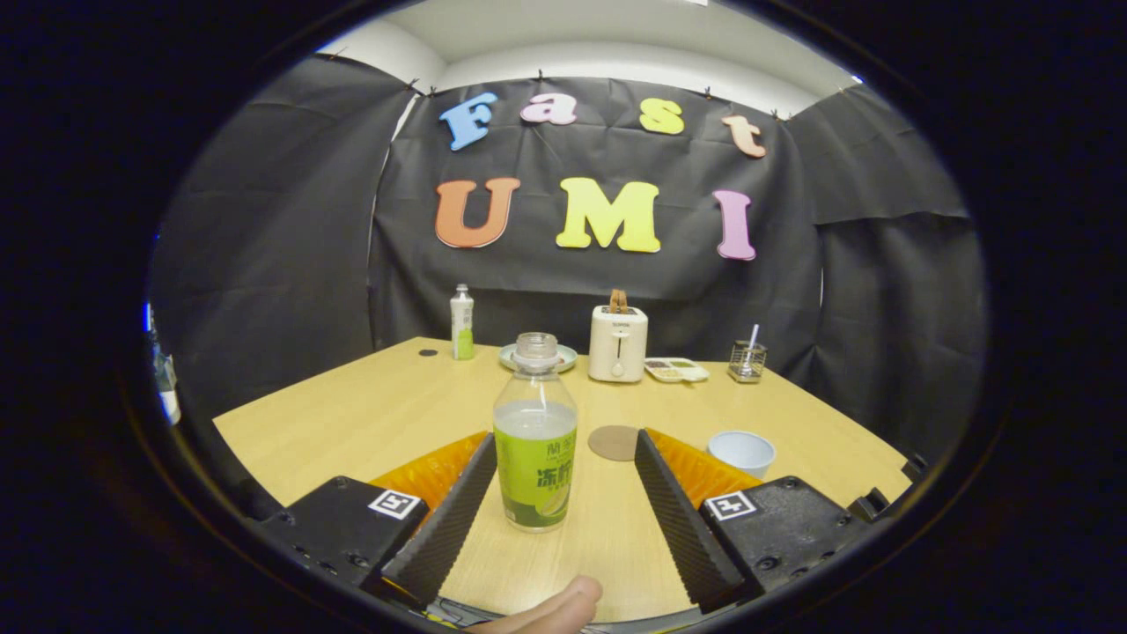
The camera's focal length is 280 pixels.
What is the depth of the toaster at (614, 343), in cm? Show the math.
True span ≈ 11.7 cm
Endpoints: (590, 342), (645, 346)
Apparent span = √((645 − 590)² + (346 − 342)²) = 55 px
Distance from the camera = focal length × true span ÷ apparent span = 280 × 11.7 ÷ 55 = 59.6 cm
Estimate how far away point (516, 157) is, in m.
0.834
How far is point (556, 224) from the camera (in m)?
0.854
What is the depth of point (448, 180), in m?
0.845
